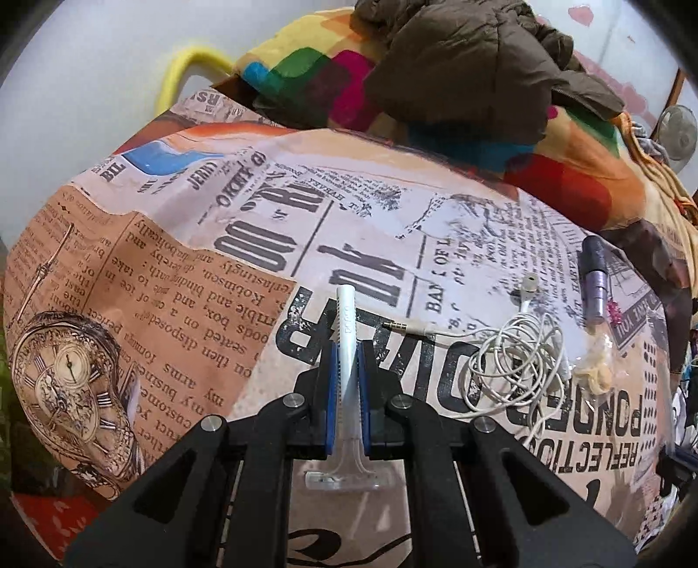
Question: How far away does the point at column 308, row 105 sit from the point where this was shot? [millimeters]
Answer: 384

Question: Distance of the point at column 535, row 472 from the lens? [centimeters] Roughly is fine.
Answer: 4

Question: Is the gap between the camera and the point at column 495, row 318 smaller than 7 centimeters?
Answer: No.

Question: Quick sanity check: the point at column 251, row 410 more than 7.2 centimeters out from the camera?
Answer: Yes.

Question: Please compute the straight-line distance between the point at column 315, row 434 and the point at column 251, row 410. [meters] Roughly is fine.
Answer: 0.07

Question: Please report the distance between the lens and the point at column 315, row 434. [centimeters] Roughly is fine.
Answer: 7

